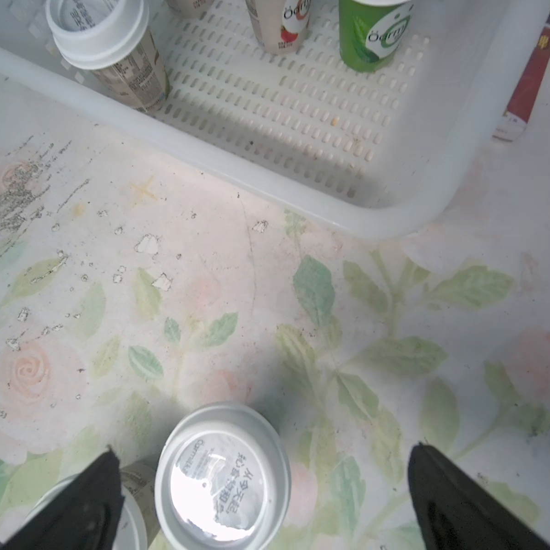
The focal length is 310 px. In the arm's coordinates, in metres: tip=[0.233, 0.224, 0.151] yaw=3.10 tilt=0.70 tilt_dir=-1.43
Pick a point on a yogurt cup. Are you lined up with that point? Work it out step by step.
Yogurt cup: pixel (222, 491)
Going straight down, the gripper lands at: (288, 401)
Gap right in the image ≈ -0.032 m
Gap up in the image ≈ -0.035 m
Image right, in the arm's axes = (cos(yaw), sin(yaw)) = (cos(3.10), sin(3.10)) = (-0.999, 0.042)
Image up, in the arm's axes = (-sin(yaw), cos(yaw)) = (-0.042, -0.999)
Move = gap right · image right + gap up · image up = -0.032 · (-0.999, 0.042) + (-0.035) · (-0.042, -0.999) = (0.033, 0.034) m
Target = tip + move = (0.233, 0.224) + (0.033, 0.034) = (0.266, 0.258) m
Distance to move = √(0.033² + 0.034²) = 0.047 m
Lined up (within 0.02 m)? 0.047 ≥ 0.02, so no
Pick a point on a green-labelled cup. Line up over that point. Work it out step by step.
Green-labelled cup: pixel (375, 21)
Going straight down, the gripper lands at: (288, 401)
Gap right in the image ≈ 0.067 m
Gap up in the image ≈ 0.243 m
Image right, in the arm's axes = (cos(yaw), sin(yaw)) = (cos(3.10), sin(3.10)) = (-0.999, 0.042)
Image up, in the arm's axes = (-sin(yaw), cos(yaw)) = (-0.042, -0.999)
Move = gap right · image right + gap up · image up = 0.067 · (-0.999, 0.042) + 0.243 · (-0.042, -0.999) = (-0.077, -0.240) m
Target = tip + move = (0.233, 0.224) + (-0.077, -0.240) = (0.156, -0.016) m
Distance to move = √((-0.077)² + (-0.240)²) = 0.252 m
Already lined up (within 0.02 m)? 0.252 ≥ 0.02, so no
